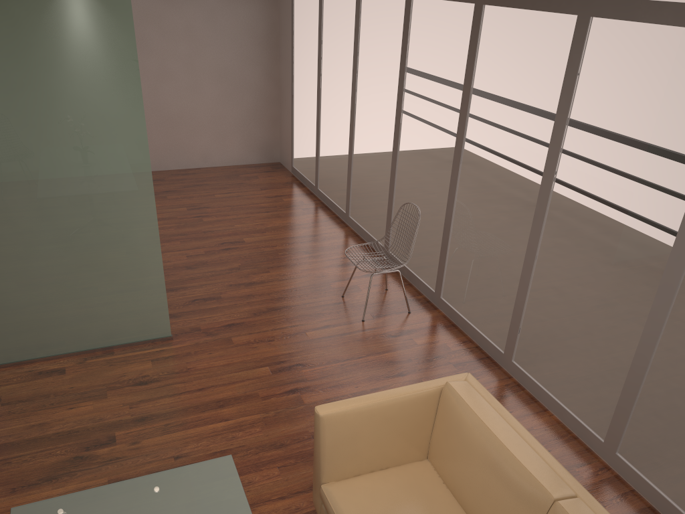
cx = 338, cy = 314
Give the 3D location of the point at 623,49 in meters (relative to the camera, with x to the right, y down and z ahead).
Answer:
(1.48, -1.37, 3.06)

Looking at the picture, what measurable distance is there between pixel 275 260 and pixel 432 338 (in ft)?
6.41

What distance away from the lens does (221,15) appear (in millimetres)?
7711

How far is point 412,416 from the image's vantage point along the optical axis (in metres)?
2.91

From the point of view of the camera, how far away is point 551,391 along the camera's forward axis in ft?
13.1

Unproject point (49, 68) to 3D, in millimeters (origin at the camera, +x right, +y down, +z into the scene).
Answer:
(-1693, -1443, 3469)

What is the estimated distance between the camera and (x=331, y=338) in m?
4.74

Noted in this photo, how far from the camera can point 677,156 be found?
9.41 feet

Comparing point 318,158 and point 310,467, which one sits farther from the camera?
point 318,158

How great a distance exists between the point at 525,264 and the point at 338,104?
11.3ft

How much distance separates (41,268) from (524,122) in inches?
132

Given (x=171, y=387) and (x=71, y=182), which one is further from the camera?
(x=171, y=387)

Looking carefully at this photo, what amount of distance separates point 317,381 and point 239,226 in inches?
119

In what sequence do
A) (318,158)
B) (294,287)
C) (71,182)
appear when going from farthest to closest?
1. (318,158)
2. (294,287)
3. (71,182)

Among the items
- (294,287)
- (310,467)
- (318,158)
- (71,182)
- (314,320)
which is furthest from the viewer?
(318,158)

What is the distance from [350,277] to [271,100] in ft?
13.2

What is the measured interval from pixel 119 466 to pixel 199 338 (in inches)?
55.6

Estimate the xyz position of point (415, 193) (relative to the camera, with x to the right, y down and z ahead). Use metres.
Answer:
(0.69, -1.08, 5.28)

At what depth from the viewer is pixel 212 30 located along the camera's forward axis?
7.75 metres

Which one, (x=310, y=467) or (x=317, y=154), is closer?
(x=310, y=467)

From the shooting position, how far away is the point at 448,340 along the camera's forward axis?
15.7 ft

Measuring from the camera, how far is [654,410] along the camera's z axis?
3231 millimetres

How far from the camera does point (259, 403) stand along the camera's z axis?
13.1 feet
